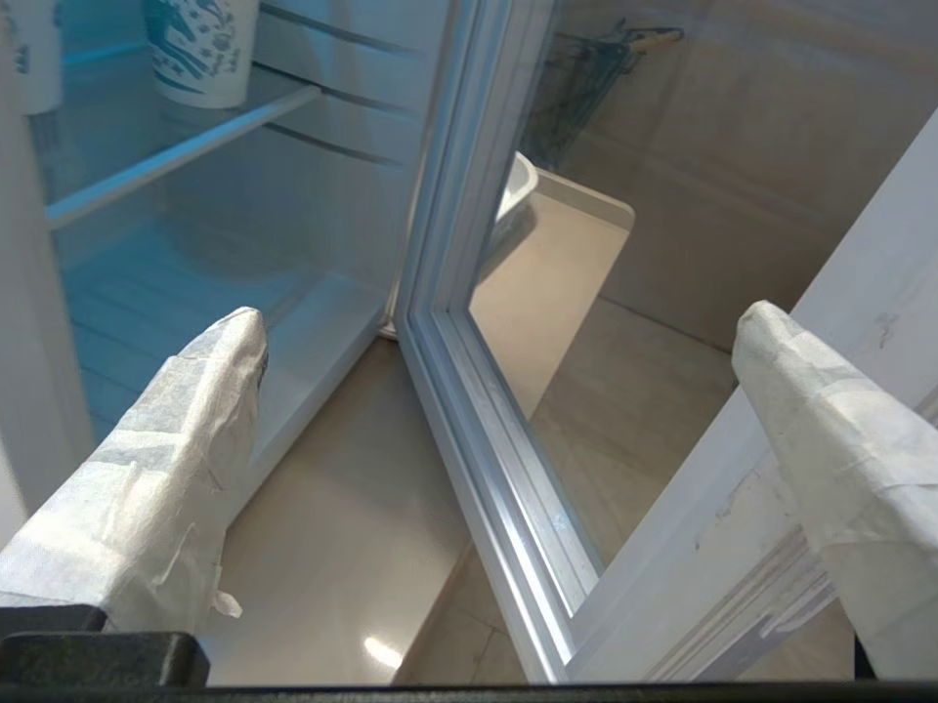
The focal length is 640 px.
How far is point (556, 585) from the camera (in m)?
0.388
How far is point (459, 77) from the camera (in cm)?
41.1
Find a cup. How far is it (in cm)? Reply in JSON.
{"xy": [201, 49], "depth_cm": 35.4}
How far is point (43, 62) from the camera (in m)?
0.317
